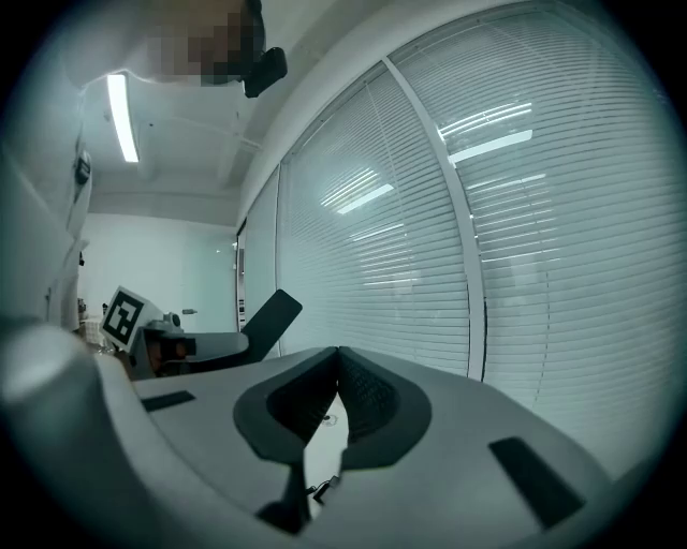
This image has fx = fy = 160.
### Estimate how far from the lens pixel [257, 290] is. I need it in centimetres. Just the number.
144

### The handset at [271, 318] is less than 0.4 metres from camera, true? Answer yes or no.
Yes.

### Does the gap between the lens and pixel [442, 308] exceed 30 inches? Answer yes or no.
No.

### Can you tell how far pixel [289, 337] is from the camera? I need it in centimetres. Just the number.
96

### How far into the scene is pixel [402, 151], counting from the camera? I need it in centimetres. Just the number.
47

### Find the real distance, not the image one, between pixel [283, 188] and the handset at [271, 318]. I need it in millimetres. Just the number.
1220

